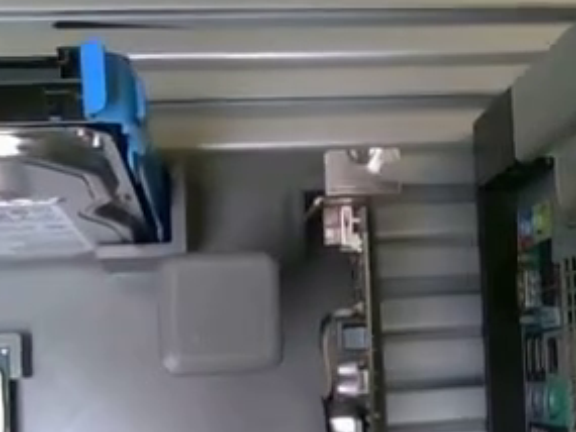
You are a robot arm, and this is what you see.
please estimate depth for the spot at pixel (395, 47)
36.1 centimeters
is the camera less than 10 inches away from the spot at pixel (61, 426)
no
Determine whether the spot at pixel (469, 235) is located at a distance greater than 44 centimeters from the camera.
no
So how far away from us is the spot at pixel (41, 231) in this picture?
26.1 centimeters
